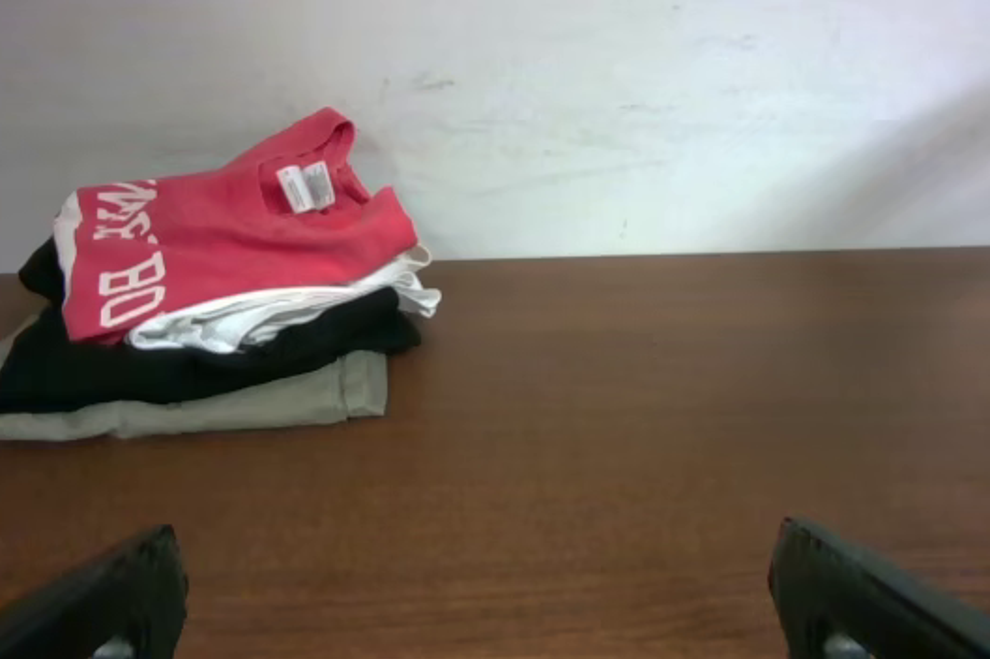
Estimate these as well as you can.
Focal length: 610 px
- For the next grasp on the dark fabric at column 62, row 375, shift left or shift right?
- Easy: left.
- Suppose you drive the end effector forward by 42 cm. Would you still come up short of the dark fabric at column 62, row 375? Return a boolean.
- False
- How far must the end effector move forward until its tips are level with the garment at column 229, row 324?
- 28.4 cm along the approach axis.
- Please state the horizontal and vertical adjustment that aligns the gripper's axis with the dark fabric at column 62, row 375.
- It's 26.0 cm to the left and 11.2 cm down in the gripper's frame.
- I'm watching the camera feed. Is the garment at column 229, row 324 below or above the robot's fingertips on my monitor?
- The garment at column 229, row 324 appears above the robot's fingertips in the 2D image.
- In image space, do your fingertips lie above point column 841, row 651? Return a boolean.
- True.
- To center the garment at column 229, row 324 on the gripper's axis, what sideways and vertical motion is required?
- The in-plane displacement from the gripper axis to the garment at column 229, row 324 amounts to 16.4 cm to the left and 9.2 cm down.
